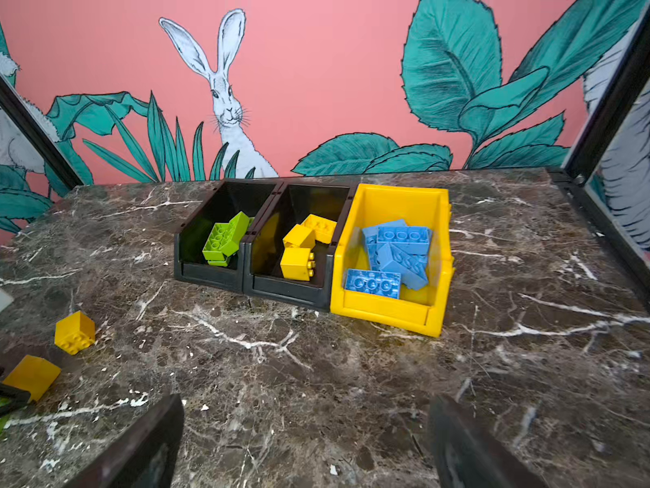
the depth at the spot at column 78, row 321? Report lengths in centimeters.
34.7 cm

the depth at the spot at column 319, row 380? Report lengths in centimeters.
29.9 cm

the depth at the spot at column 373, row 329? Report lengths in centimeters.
33.6 cm

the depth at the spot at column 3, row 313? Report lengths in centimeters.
41.6 cm

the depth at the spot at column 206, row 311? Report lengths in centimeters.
37.7 cm

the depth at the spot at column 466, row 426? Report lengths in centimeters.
7.5 cm

